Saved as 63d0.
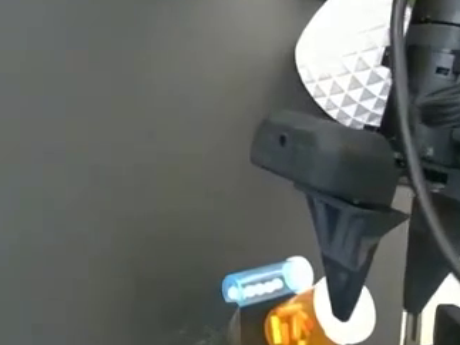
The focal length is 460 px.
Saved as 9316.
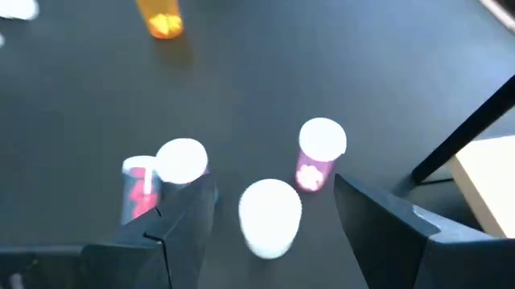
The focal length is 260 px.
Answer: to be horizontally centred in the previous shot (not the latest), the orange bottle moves left.
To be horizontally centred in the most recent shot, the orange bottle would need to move right.
